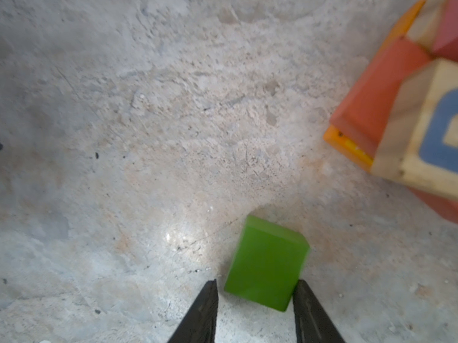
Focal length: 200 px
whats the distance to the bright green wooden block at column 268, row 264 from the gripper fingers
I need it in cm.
2 centimeters.

